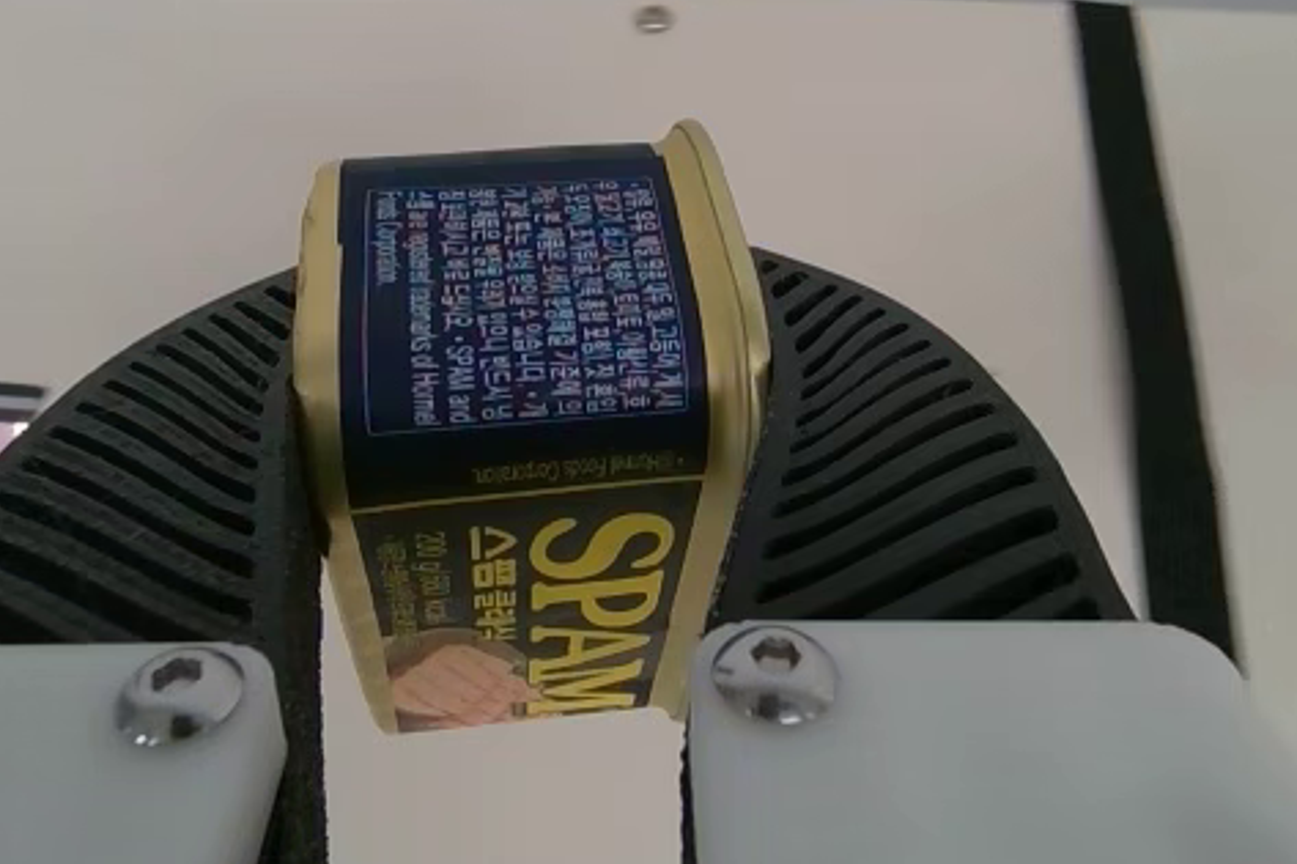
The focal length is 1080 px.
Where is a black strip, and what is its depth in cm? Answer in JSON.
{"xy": [1155, 341], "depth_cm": 34.9}
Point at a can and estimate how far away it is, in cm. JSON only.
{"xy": [533, 314], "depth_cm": 10.8}
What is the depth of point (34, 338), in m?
0.380
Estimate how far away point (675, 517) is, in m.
0.111
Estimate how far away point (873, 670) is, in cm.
6.4
